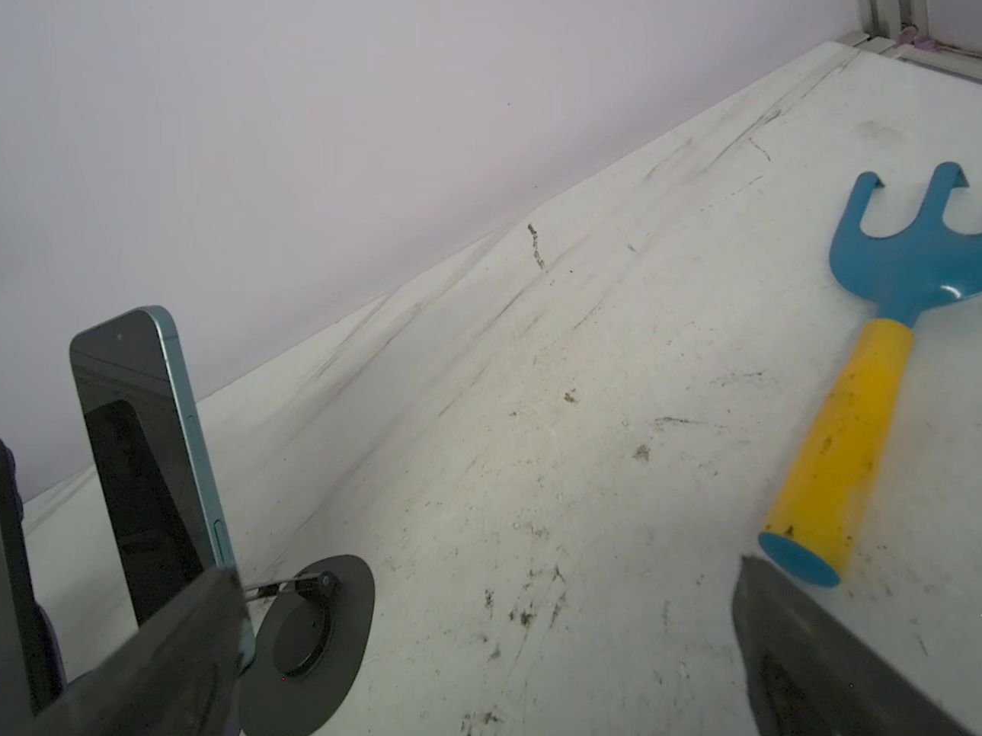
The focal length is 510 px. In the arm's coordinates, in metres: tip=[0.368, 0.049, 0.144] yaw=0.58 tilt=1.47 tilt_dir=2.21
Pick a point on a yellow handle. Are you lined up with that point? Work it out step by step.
Yellow handle: at (817, 513)
Where the gripper would land if lowered straight down: below the image
Gap right in the image ≈ 0.069 m
Gap up in the image ≈ 0.055 m
Image right, in the arm's axes = (cos(yaw), sin(yaw)) = (cos(0.58), sin(0.58)) = (0.836, 0.548)
Image up, in the arm's axes = (-sin(yaw), cos(yaw)) = (-0.548, 0.836)
Move = gap right * image right + gap up * image up = 0.069 * (0.836, 0.548) + 0.055 * (-0.548, 0.836) = (0.028, 0.084) m
Target = tip + move = (0.368, 0.049) + (0.028, 0.084) = (0.396, 0.133) m
Length of the move = sqrt(0.028^2 + 0.084^2) = 0.089 m
Lined up (within 0.02 m)? 0.089 >= 0.02, so no
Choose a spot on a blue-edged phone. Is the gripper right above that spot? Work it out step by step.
Blue-edged phone: at (130, 377)
Where the gripper would land if lowered straight down: below the image
Gap right in the image ≈ -0.155 m
Gap up in the image ≈ 0.112 m
Image right, in the arm's axes = (cos(yaw), sin(yaw)) = (cos(0.58), sin(0.58)) = (0.836, 0.548)
Image up, in the arm's axes = (-sin(yaw), cos(yaw)) = (-0.548, 0.836)
Move = gap right * image right + gap up * image up = -0.155 * (0.836, 0.548) + 0.112 * (-0.548, 0.836) = (-0.191, 0.009) m
Target = tip + move = (0.368, 0.049) + (-0.191, 0.009) = (0.177, 0.058) m
Length of the move = sqrt((-0.191)^2 + 0.009^2) = 0.191 m
Lined up (within 0.02 m)? 0.191 >= 0.02, so no
